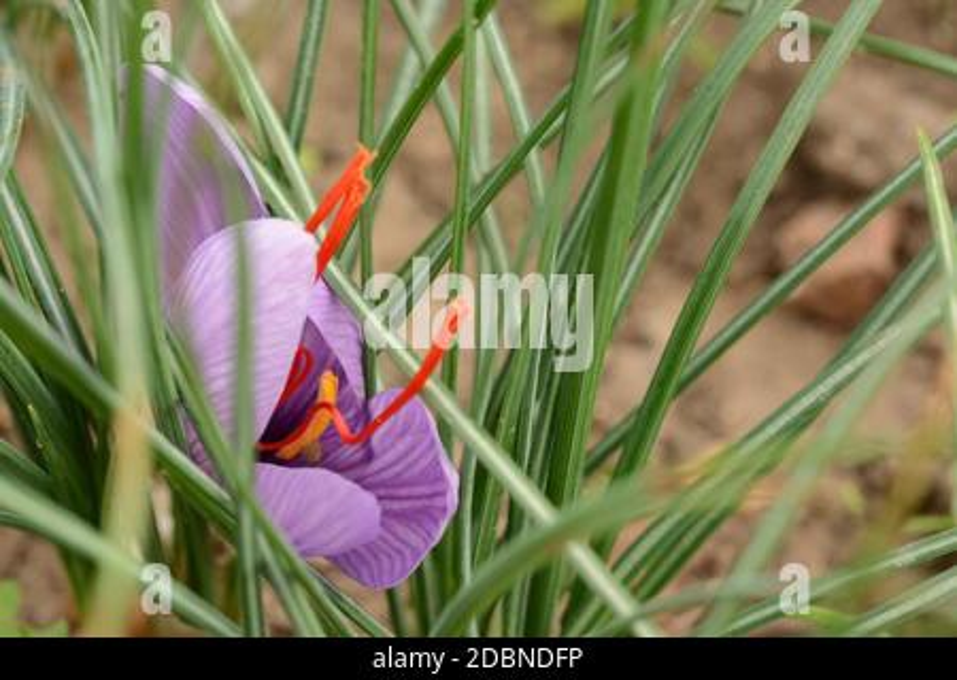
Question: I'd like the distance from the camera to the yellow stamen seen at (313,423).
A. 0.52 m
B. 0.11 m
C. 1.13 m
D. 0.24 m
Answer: D

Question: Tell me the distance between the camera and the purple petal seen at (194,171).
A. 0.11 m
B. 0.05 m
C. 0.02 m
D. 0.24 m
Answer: D

